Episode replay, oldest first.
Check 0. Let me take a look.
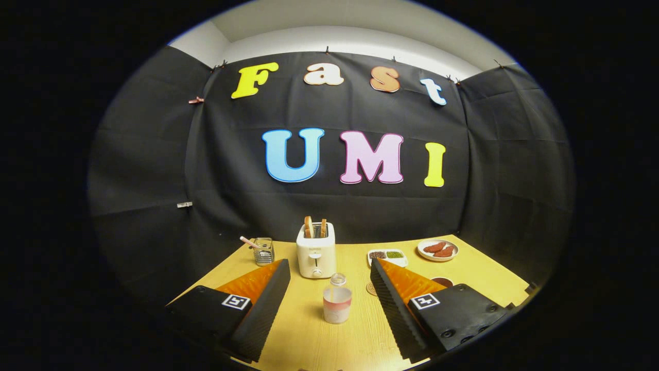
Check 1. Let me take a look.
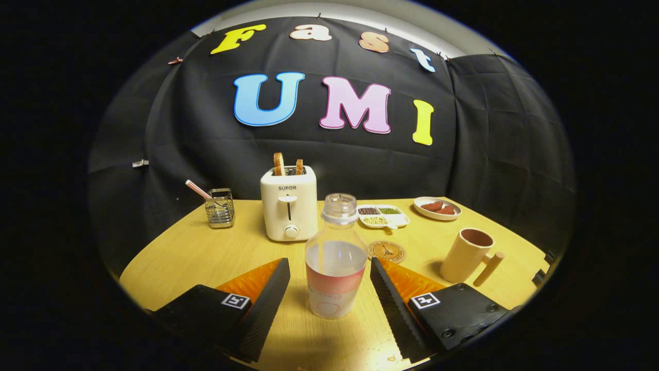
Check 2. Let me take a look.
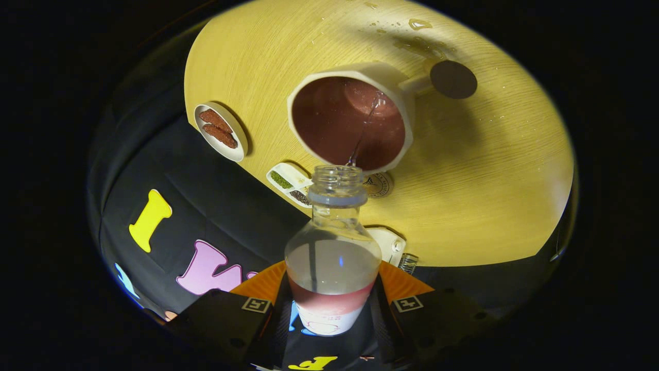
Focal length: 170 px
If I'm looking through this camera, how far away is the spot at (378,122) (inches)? 6.5 inches
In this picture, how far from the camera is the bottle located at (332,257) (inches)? 3.5 inches
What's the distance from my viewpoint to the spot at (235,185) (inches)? 22.8 inches
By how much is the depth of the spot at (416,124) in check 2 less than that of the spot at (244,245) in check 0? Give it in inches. 20.1 inches
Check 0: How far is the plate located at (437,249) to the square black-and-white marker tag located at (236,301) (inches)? 31.0 inches
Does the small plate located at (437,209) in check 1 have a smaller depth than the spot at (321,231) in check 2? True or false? false
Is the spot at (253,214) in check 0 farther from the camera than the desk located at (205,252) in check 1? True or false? true
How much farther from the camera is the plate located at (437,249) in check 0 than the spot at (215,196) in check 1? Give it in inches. 9.1 inches
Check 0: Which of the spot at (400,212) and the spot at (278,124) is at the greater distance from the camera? the spot at (400,212)
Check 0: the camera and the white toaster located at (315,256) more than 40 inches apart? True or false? false
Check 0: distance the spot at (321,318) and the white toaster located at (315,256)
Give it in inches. 8.2 inches
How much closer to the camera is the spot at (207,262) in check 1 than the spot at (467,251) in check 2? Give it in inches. 5.2 inches
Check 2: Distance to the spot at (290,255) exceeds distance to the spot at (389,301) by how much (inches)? 0.9 inches
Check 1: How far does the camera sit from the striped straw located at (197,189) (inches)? 11.8 inches
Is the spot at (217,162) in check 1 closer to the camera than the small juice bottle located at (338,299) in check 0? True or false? false
